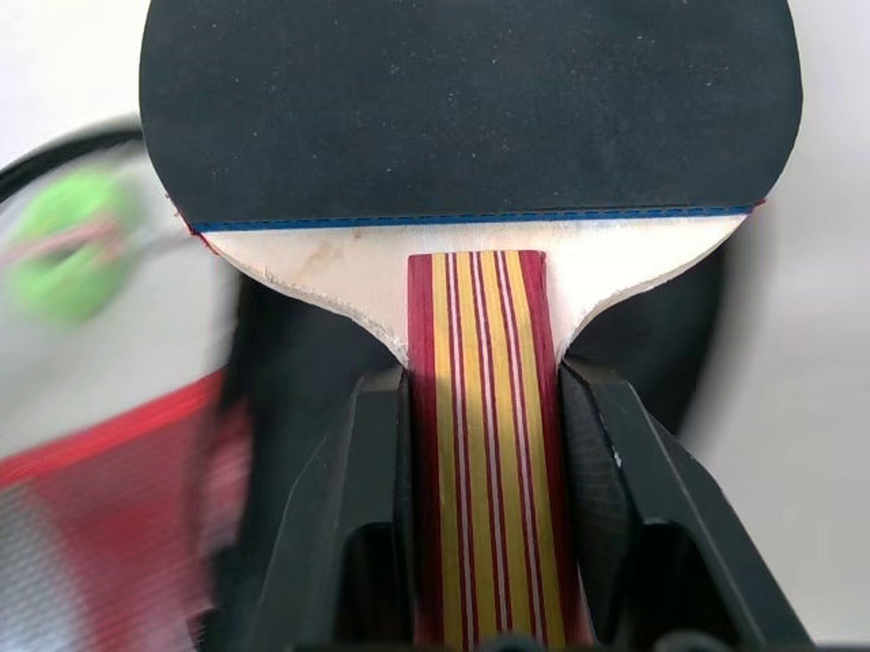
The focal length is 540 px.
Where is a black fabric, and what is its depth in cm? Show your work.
Location: (301, 109)
Edge pixels: (142, 114), (798, 114)
Apparent span = 798 - 142 = 656 px
True span ≈ 13.2 cm
Distance from the camera = focal length · true span / apparent span = 540 · 13.2 / 656 = 10.9 cm
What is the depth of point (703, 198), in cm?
10.2
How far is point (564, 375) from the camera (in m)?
0.085
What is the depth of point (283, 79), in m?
0.108
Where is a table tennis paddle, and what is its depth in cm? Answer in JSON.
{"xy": [457, 175], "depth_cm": 10.5}
